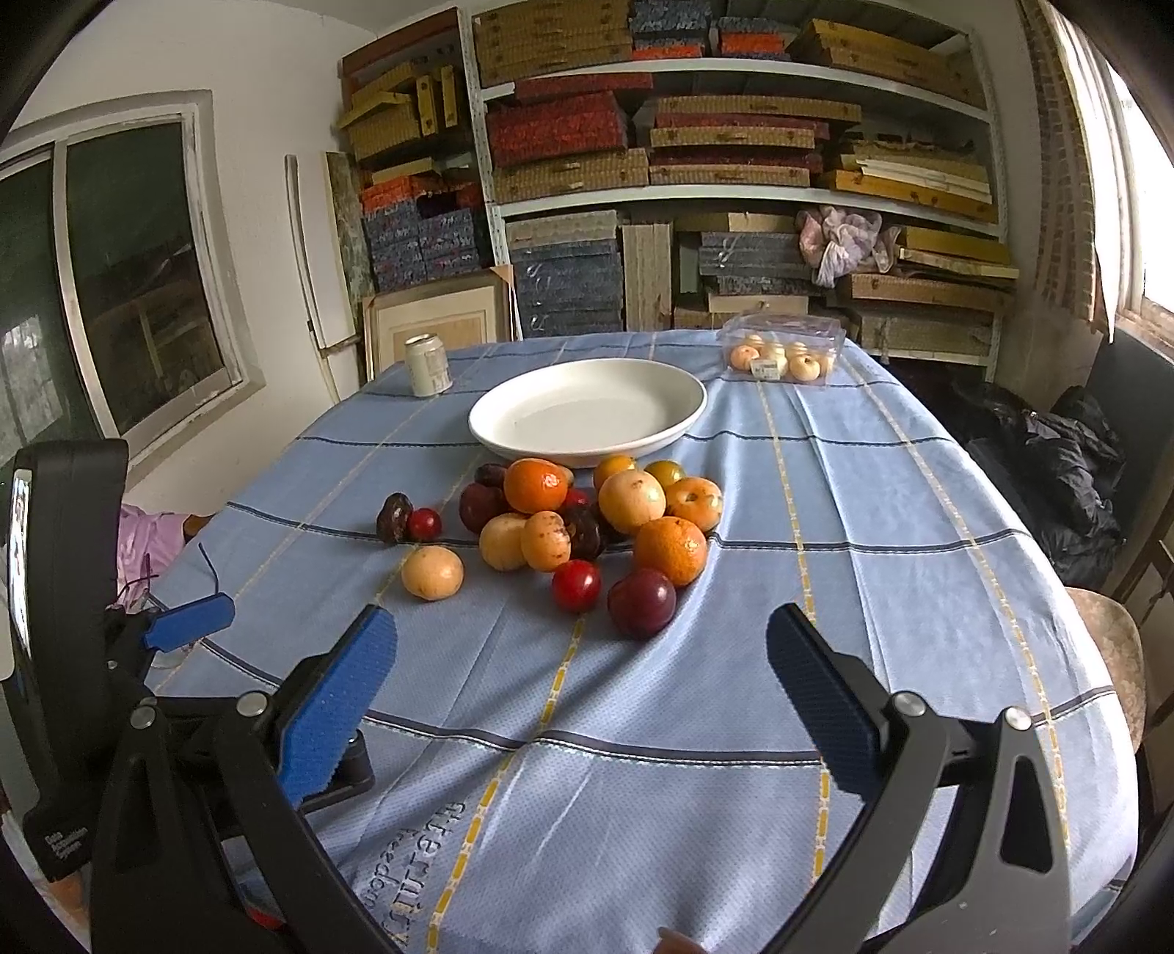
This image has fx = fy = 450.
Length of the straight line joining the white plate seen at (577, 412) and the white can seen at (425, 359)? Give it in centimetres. 26.4
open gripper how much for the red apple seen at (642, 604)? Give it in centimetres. 3.9
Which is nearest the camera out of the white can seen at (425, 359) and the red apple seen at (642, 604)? red apple
